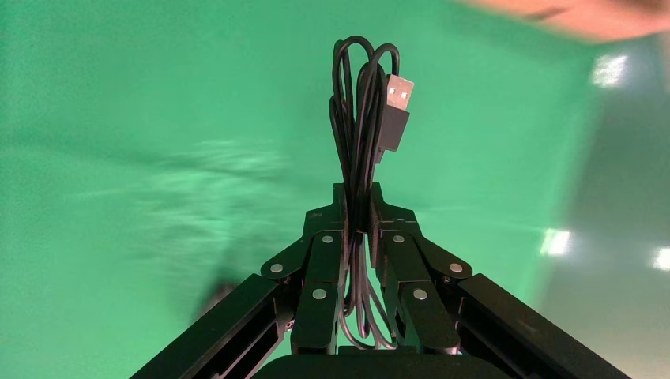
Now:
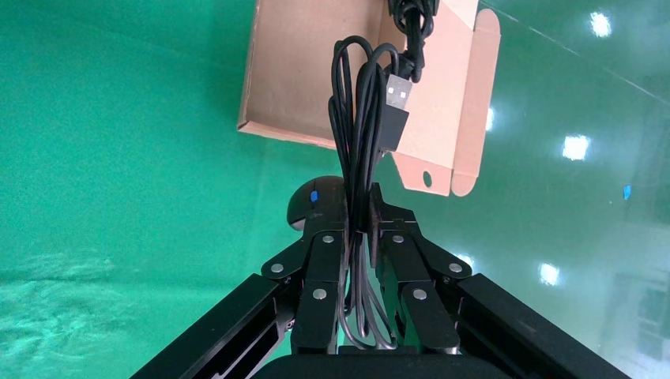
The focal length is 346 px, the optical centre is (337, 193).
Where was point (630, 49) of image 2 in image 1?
out of view
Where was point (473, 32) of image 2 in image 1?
out of view
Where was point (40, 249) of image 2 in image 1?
[213, 132]
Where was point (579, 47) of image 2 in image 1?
out of view
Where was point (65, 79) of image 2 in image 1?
out of view
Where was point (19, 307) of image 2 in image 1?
[192, 201]
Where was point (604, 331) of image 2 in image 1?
out of view
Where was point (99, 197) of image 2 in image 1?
[277, 71]
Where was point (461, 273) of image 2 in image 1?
on the gripper
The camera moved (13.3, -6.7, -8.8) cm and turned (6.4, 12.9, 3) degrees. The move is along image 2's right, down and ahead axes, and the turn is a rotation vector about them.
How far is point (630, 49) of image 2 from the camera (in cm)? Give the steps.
Same point in image 1: out of view, so can't triangulate
Depth by eye ≈ 74.9 cm
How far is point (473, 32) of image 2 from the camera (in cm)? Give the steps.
Same point in image 1: out of view, so can't triangulate
Depth by eye ≈ 54.0 cm
